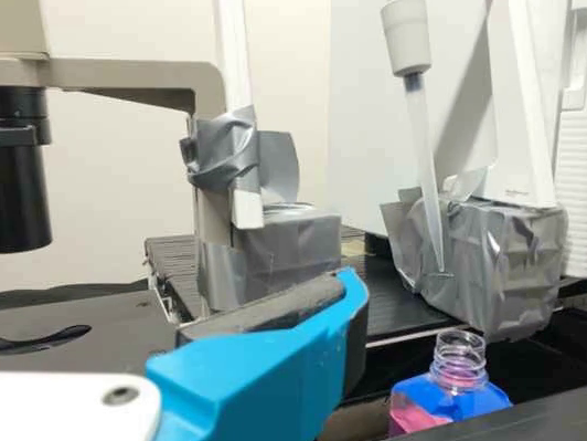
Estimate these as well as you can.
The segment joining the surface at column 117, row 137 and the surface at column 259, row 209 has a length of 0.845 m.
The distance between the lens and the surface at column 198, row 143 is 0.365 m.
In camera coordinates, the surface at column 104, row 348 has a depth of 0.364 m.
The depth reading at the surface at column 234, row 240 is 0.386 m.
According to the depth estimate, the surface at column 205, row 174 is 0.366 m from the camera.
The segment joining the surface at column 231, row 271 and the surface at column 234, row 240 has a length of 0.025 m.
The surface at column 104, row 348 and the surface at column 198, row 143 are 0.169 m apart.
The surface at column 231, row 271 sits 0.384 m from the camera.
